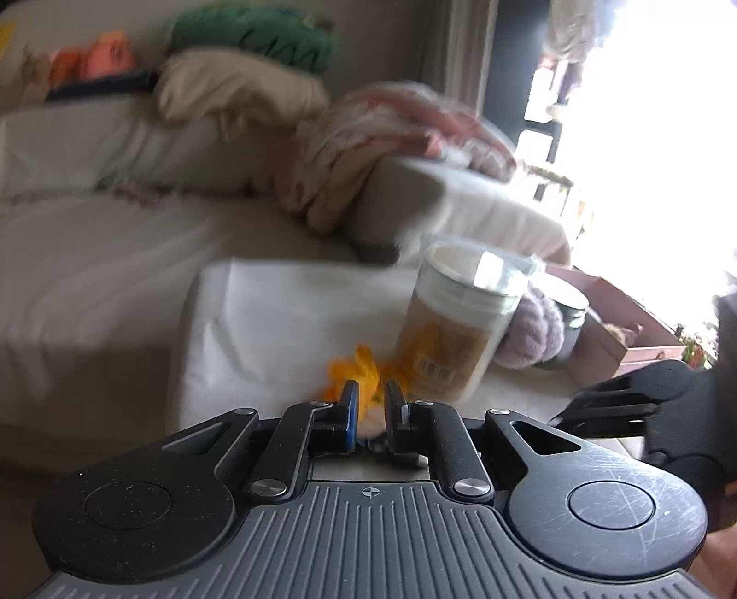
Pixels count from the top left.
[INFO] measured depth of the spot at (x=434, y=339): 0.22 meters.
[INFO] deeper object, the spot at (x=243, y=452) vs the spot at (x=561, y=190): The spot at (x=561, y=190).
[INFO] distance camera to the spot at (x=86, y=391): 0.33 meters.
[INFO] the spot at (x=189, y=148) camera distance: 0.74 meters.
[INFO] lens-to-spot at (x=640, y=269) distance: 1.95 meters.
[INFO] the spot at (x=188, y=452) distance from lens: 0.07 meters.
